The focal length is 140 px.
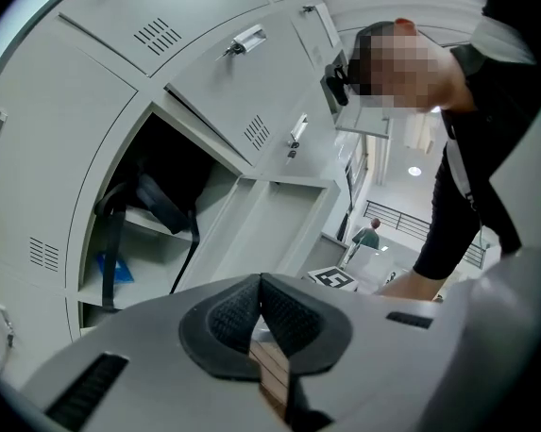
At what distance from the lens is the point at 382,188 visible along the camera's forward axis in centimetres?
523.3

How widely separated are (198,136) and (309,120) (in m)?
0.396

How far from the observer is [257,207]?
294 millimetres

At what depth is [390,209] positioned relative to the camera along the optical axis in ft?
16.319

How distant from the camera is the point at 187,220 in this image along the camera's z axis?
0.301 m

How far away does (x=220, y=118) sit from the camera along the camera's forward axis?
232mm

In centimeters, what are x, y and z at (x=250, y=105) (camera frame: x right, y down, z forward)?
(-4.1, -24.9, 26.6)

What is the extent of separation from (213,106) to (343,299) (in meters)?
0.322

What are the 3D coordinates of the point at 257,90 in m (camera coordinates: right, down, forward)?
(-0.026, -0.289, 0.258)

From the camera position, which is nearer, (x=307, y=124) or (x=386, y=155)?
(x=307, y=124)

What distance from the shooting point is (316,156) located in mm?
560

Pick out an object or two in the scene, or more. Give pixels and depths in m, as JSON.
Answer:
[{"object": "black bag", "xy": [147, 191], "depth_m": 0.220}]

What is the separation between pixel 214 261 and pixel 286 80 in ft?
1.703

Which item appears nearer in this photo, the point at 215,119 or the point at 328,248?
the point at 215,119

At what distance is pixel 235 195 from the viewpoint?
0.343 meters

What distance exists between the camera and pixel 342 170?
688 millimetres

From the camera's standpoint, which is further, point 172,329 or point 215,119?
point 215,119

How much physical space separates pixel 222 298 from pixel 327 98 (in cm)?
95.8
